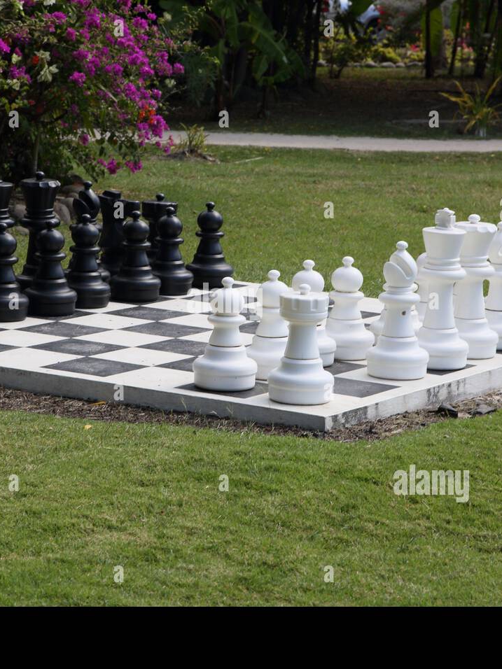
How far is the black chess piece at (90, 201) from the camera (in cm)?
771.1
